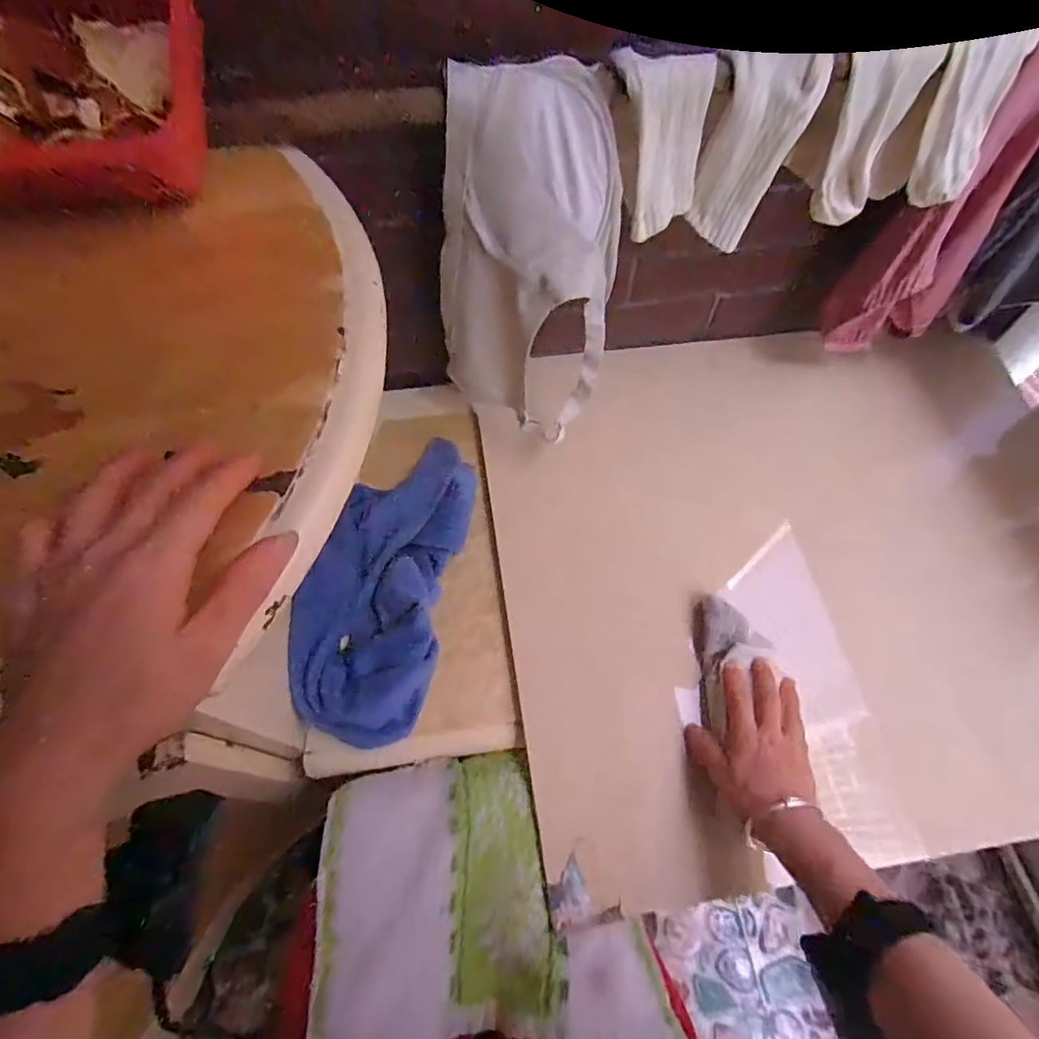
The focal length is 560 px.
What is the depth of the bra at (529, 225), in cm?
50.6
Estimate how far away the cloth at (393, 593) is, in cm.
55.9
